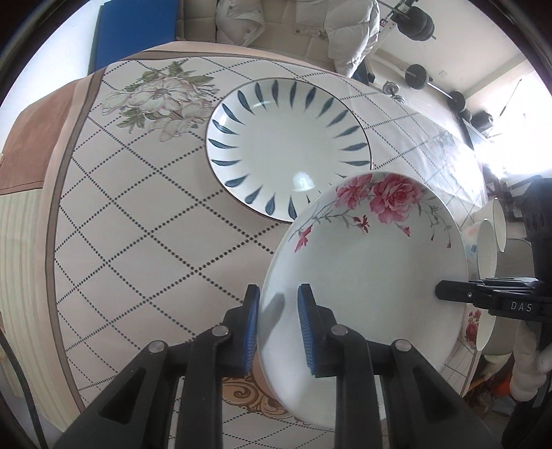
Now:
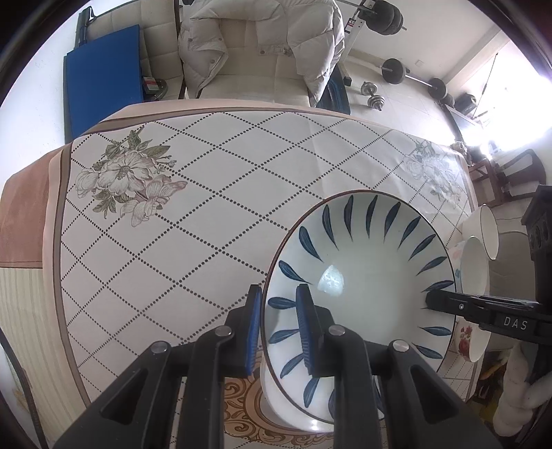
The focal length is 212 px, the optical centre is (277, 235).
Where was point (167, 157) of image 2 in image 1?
[209, 85]
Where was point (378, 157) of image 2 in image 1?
[407, 130]
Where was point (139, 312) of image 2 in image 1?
[147, 232]
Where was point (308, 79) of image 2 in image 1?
[337, 64]
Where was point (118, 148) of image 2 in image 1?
[156, 74]
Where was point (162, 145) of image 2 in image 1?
[206, 76]
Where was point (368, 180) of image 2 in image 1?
[398, 146]
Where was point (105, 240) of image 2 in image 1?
[125, 153]
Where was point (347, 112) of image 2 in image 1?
hidden
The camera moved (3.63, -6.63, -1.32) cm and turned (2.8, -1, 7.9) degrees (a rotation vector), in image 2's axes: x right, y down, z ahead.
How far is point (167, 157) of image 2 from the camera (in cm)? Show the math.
Match in image 1: (209, 85)
Lens distortion: too large to triangulate
Estimated depth ≈ 23.8 cm
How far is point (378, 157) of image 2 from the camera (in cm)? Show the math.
Match in image 1: (407, 130)
Lens distortion: too large to triangulate
Estimated depth ≈ 29.6 cm
